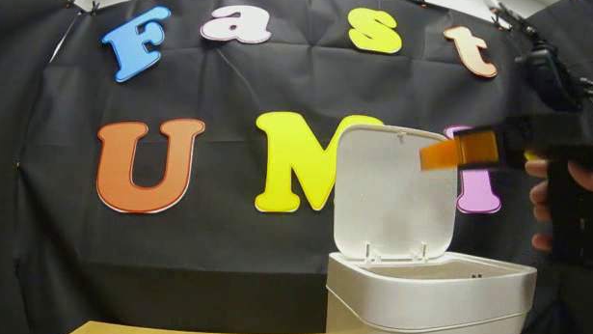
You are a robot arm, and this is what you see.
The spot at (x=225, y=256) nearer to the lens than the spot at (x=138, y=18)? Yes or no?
yes
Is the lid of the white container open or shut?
The lid is open.
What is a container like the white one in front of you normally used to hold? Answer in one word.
Trash
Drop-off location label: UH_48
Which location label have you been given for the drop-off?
The drop-off location label is UH_48.
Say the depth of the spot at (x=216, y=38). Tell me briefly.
It's about 0.88 meters away.
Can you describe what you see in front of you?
I see a white bin in front of a black backdrop decorated with large colourful letters, with a hand and a dark device with an orange tip on the right.
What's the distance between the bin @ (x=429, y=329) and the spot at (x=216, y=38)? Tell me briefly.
Approximately 0.98 meters.
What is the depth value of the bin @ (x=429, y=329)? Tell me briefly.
Looks like 0.19 meters.
